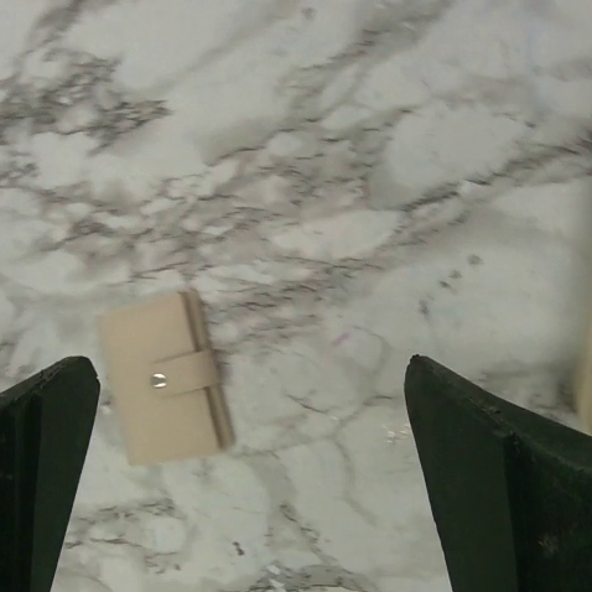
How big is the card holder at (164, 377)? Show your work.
True span ≈ 10.3 cm
Edges: (145, 302), (182, 458)
Span in pixels = √((182 − 145)² + (458 − 302)²) = 160 px
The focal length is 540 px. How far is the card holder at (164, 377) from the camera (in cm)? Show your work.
Depth = focal length × true span / span in pixels = 540 × 10.3 / 160 = 34.8 cm
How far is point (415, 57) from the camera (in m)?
0.28
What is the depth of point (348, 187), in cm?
30.1
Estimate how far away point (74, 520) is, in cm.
40.6
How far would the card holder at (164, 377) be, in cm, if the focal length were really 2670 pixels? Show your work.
Depth = focal length × true span / span in pixels = 2670 × 10.3 / 160 = 171.9 cm
